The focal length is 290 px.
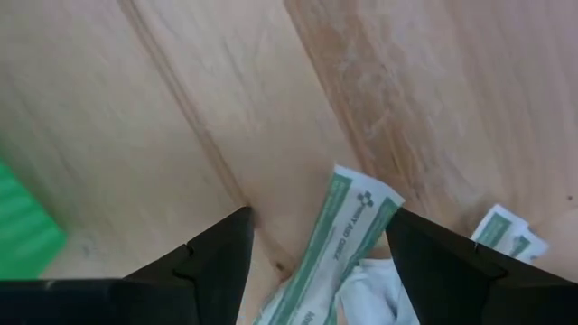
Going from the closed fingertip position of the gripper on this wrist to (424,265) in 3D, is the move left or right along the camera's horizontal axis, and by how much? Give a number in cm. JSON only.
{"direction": "right", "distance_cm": 2.6}

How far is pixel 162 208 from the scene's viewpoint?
10.4 cm

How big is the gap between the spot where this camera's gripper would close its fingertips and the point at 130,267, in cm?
7.4

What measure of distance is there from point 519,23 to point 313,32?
64 mm

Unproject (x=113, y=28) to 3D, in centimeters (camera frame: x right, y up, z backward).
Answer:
(-5.5, 4.3, -9.0)

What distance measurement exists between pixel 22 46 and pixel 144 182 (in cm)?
5.6

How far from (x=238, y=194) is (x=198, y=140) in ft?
0.076

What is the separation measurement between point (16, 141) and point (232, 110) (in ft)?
0.244

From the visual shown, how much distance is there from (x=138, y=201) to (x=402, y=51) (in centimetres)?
10.3

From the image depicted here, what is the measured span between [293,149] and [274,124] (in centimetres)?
1.1

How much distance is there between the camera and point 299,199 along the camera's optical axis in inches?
4.09

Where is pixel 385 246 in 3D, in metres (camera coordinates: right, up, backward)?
(0.034, -0.029, -0.106)

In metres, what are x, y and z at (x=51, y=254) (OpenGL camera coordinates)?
(-0.083, -0.030, -0.100)

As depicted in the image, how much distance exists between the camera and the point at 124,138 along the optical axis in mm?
98

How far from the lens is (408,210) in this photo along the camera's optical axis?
100 millimetres

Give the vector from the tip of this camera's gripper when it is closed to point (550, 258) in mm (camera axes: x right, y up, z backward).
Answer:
(90, -17, -2)

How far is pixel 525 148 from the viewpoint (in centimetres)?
10.0

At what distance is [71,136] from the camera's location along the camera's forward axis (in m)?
0.098

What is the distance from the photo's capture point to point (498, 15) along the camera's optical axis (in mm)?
90

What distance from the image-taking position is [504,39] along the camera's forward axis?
0.300 feet

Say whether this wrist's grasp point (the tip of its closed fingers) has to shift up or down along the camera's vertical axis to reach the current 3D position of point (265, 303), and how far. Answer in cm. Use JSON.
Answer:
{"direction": "down", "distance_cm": 3.5}

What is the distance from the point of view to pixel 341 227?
0.098 m
